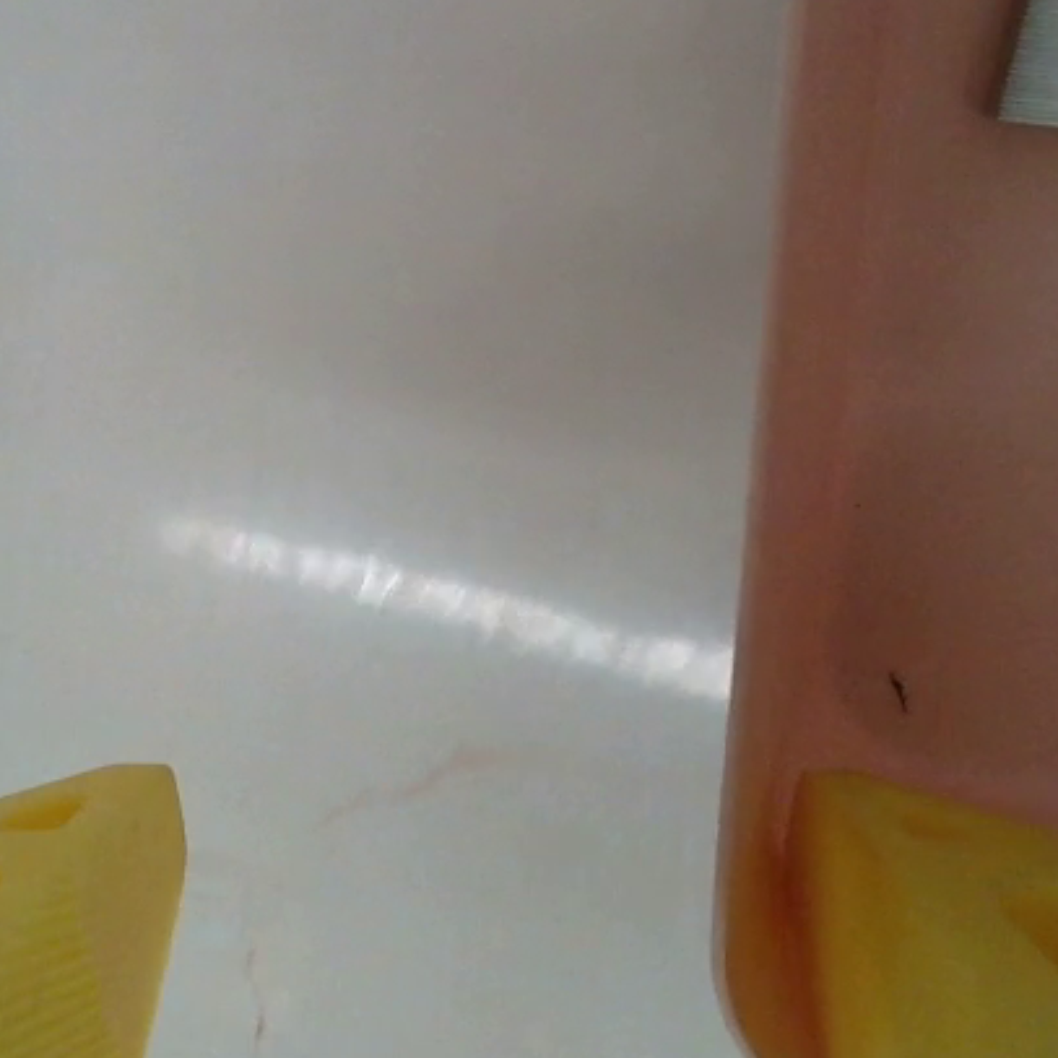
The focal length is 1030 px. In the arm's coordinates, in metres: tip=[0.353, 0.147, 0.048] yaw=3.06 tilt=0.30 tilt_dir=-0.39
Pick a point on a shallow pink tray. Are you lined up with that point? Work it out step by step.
Shallow pink tray: at (1038, 378)
Where the gripper would land: (564, 628)
Gap right in the picture ≈ 0.045 m
Gap up in the picture ≈ 0.038 m
Picture right, in the arm's axes = (cos(yaw), sin(yaw)) = (cos(3.06), sin(3.06)) = (-0.997, 0.082)
Picture up, in the arm's axes = (-sin(yaw), cos(yaw)) = (-0.082, -0.997)
Move = gap right × picture right + gap up × picture up = 0.045 × (-0.997, 0.082) + 0.038 × (-0.082, -0.997) = (-0.048, -0.034) m
Target = tip + move = (0.353, 0.147) + (-0.048, -0.034) = (0.305, 0.113) m
Distance to move = √((-0.048)² + (-0.034)²) = 0.059 m
Lined up (within 0.02 m)? 0.059 ≥ 0.02, so no
